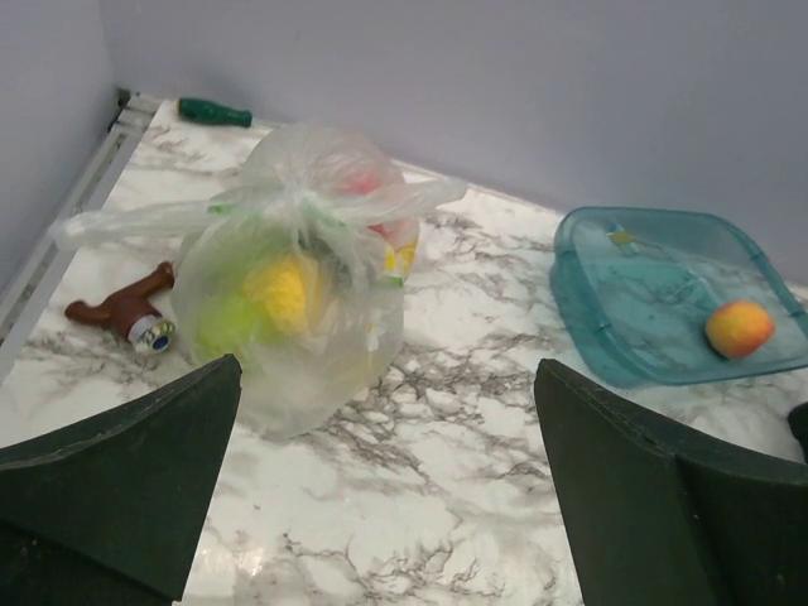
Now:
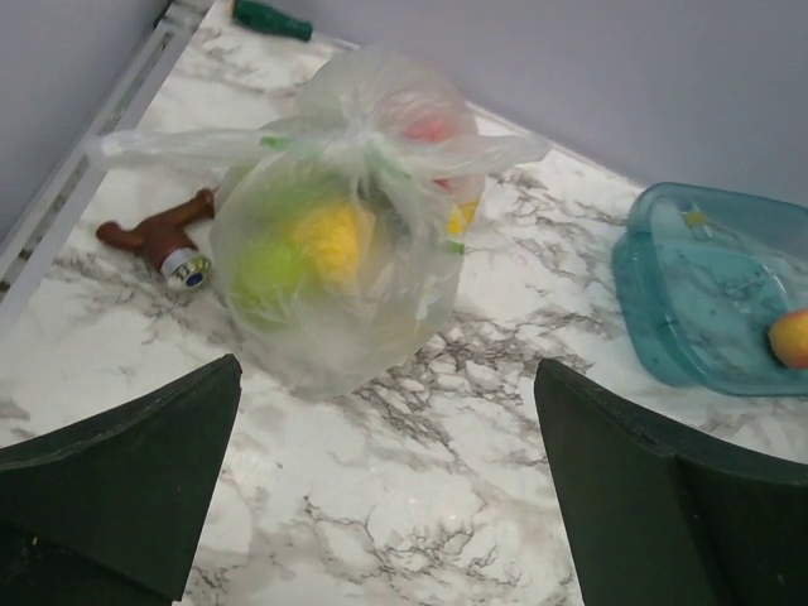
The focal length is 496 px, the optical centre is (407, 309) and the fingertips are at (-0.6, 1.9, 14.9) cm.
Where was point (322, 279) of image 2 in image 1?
[273, 320]
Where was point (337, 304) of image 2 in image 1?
[289, 341]
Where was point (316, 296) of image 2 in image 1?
[270, 336]
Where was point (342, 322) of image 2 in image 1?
[297, 357]
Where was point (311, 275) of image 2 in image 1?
[263, 318]
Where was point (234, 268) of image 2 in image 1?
[193, 322]
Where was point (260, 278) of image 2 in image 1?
[218, 327]
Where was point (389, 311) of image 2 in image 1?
[339, 342]
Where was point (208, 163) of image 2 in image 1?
[164, 235]
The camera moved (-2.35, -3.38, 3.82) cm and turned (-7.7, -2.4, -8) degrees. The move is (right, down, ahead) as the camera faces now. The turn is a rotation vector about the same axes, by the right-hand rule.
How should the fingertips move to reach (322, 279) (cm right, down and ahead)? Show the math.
In image 1: (273, 320)
Lens distortion: small
With the camera's turn undone = (273, 320) rotated by (7.7, 2.4, 8) degrees = (298, 236)
Disparity in y = 236 - 279 = -43 px
Pixels from centre = 236 - 309 = -73 px
Depth = (focal length * move down - pixels from centre * move ahead) / disparity = (496 * (-3.38) - (-73) * 3.82) / (-43) = (-1676.48 - (-278.86)) / (-43) = -1397.62 / (-43) = 32.5 cm
Right of the camera = (x - centre x) * depth / focal length = (322 - 407) * 32.5 / 496 = -5.6 cm
Down from the camera = (y - centre y) * depth / focal length = (279 - 309) * 32.5 / 496 = -2.0 cm
Offset = (right, down, depth) - fingertips = (-5.6, -2.0, 32.5) - (-0.6, 1.9, 14.9) = (-5.0, -3.9, 17.6) cm
If I closed now, would that point be between the fingertips? no
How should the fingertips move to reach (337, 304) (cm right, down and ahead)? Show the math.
In image 1: (289, 341)
Lens distortion: small
With the camera's turn undone = (289, 341) rotated by (7.7, 2.4, 8) degrees = (312, 259)
Disparity in y = 259 - 304 = -45 px
Pixels from centre = 259 - 309 = -50 px
Depth = (focal length * move down - pixels from centre * move ahead) / disparity = (496 * (-3.38) - (-50) * 3.82) / (-45) = (-1676.48 - (-191)) / (-45) = -1485.48 / (-45) = 33.0 cm
Right of the camera = (x - centre x) * depth / focal length = (337 - 407) * 33.0 / 496 = -4.7 cm
Down from the camera = (y - centre y) * depth / focal length = (304 - 309) * 33.0 / 496 = -0.3 cm
Offset = (right, down, depth) - fingertips = (-4.7, -0.3, 33.0) - (-0.6, 1.9, 14.9) = (-4.1, -2.2, 18.1) cm
If I closed now, would that point be between the fingertips? no
